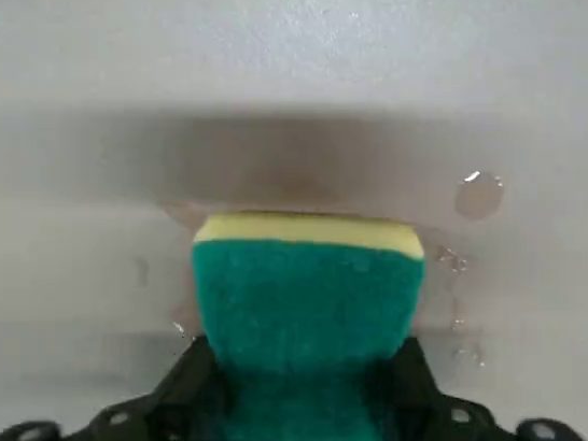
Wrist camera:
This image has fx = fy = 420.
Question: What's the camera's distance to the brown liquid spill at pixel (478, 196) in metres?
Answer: 0.148 metres

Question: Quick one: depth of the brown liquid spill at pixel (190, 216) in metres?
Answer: 0.145 metres

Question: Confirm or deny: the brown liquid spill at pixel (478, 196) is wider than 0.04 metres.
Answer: Nope

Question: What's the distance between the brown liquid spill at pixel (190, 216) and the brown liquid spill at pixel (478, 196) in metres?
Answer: 0.102 metres

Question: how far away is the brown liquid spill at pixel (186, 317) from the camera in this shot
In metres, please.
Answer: 0.157 metres

